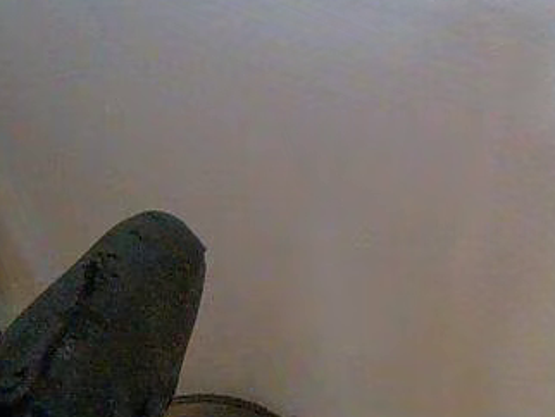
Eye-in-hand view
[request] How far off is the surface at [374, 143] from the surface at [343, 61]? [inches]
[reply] ~2.0 inches
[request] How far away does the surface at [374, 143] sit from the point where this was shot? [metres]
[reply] ~0.370 metres
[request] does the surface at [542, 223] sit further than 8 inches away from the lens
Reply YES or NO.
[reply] YES
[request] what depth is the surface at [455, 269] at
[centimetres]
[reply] ~41.0 centimetres
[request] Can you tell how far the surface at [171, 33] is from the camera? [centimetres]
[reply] ~38.1 centimetres
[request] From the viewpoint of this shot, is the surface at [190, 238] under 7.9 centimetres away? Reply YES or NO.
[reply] NO
